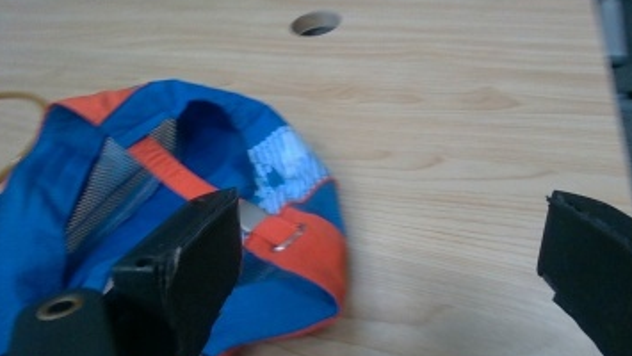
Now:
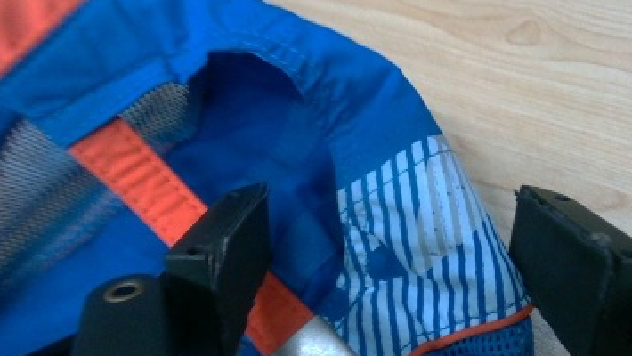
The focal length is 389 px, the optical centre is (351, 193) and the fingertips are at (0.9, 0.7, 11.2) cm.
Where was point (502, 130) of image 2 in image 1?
[336, 136]
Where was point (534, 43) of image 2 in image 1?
[351, 97]
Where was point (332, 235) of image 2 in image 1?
[248, 176]
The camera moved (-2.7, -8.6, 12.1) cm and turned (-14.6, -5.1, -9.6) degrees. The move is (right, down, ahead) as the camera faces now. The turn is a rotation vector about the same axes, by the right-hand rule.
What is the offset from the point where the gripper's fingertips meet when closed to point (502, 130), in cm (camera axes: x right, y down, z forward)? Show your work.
Match in image 1: (336, 136)
Lens distortion: small
Without the rotation = (336, 136) rotated by (14.6, 5.1, 9.6) degrees = (390, 30)
Shift in x = 390 − 502 = -112 px
Pixels from centre = 390 − 351 = 39 px
Depth = (focal length × move right − pixels from centre × move ahead) ÷ shift = (389 × (-2.7) − 39 × 12.1) ÷ (-112) = (-1050.3 − 471.9) ÷ (-112) = -1522.2 ÷ (-112) = 13.6 cm
Right of the camera = (x − centre x) × depth ÷ focal length = (502 − 351) × 13.6 ÷ 389 = 5.3 cm
Down from the camera = (y − centre y) × depth ÷ focal length = (130 − 193) × 13.6 ÷ 389 = -2.2 cm
Offset = (right, down, depth) − fingertips = (5.3, -2.2, 13.6) − (0.9, 0.7, 11.2) = (4.4, -2.9, 2.4) cm
Would the fingertips close on that exact spot? no
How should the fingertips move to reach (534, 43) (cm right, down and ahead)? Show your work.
Match in image 1: (351, 97)
Lens distortion: small
Without the rotation = (351, 97) rotated by (14.6, 5.1, 9.6) degrees = (414, -14)
Shift in x = 414 − 534 = -120 px
Pixels from centre = 414 − 351 = 63 px
Depth = (focal length × move right − pixels from centre × move ahead) ÷ shift = (389 × (-2.7) − 63 × 12.1) ÷ (-120) = (-1050.3 − 762.3) ÷ (-120) = -1812.6 ÷ (-120) = 15.1 cm
Right of the camera = (x − centre x) × depth ÷ focal length = (534 − 351) × 15.1 ÷ 389 = 7.1 cm
Down from the camera = (y − centre y) × depth ÷ focal length = (43 − 193) × 15.1 ÷ 389 = -5.8 cm
Offset = (right, down, depth) − fingertips = (7.1, -5.8, 15.1) − (0.9, 0.7, 11.2) = (6.2, -6.5, 3.9) cm
Would the fingertips close on that exact spot? no
